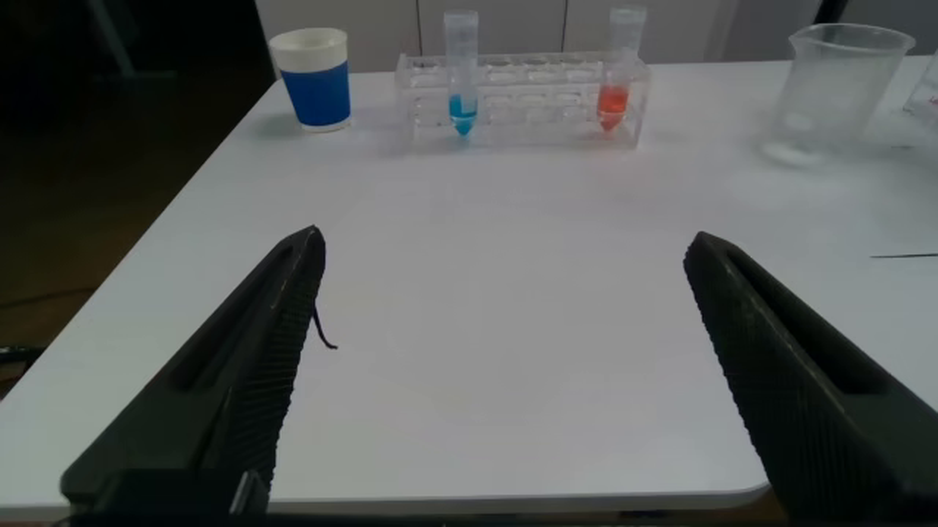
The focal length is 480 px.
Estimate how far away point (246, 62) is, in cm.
310.1
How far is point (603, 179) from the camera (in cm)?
43.1
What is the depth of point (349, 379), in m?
0.271
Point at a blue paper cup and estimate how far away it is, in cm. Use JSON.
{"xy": [308, 50], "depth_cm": 45.6}
